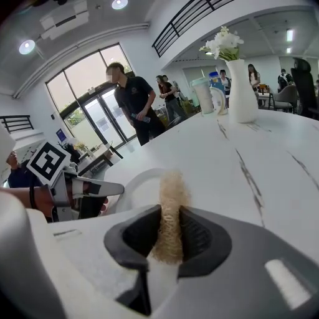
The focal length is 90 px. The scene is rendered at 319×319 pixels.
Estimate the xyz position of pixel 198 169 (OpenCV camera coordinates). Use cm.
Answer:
(8.0, 2.2, 18.3)

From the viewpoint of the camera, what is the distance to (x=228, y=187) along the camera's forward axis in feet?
0.400

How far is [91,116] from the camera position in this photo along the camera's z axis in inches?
129.57

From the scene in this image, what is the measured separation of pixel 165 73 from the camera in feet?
11.205

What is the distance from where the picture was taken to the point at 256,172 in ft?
0.359

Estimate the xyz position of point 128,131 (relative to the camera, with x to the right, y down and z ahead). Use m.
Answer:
(-1.385, -1.226, 4.049)

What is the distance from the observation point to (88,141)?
3524 millimetres

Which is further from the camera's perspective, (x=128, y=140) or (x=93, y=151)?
(x=128, y=140)

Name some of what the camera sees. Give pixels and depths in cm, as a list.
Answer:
- scrubber (171,212): 8.6 cm

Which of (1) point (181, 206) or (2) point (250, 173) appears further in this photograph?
(2) point (250, 173)

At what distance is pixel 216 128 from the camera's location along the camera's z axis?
11.07 inches

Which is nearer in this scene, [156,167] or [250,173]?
[250,173]

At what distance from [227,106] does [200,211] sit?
1.554 feet

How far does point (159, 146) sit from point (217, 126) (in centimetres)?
23.1

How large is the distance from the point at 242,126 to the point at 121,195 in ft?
1.312

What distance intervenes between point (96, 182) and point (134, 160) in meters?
0.210

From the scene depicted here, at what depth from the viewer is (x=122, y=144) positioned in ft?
13.499

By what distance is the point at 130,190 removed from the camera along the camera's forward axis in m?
0.217
